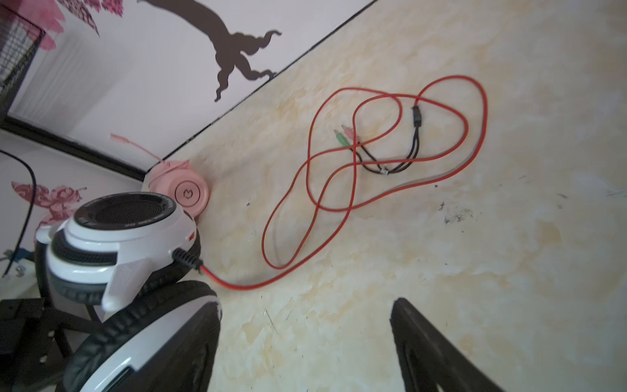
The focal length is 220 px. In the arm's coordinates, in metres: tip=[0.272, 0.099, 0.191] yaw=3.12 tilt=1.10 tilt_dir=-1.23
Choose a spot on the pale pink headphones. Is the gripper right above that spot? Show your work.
Pale pink headphones: at (175, 180)
Going straight down, the gripper lands at: (402, 314)
Gap right in the image: about -0.368 m
Gap up in the image: about 0.228 m
Image right, in the arm's axes = (cos(yaw), sin(yaw)) = (cos(3.12), sin(3.12)) = (-1.000, 0.022)
Image up, in the arm's axes = (-sin(yaw), cos(yaw)) = (-0.022, -1.000)
Move = gap right * image right + gap up * image up = -0.368 * (-1.000, 0.022) + 0.228 * (-0.022, -1.000) = (0.363, -0.236) m
New position = tip + move = (0.272, 0.099) + (0.363, -0.236) = (0.635, -0.137) m
Length of the move = sqrt(0.363^2 + (-0.236)^2) = 0.433 m
Lined up (within 0.02 m)? 0.433 >= 0.02, so no
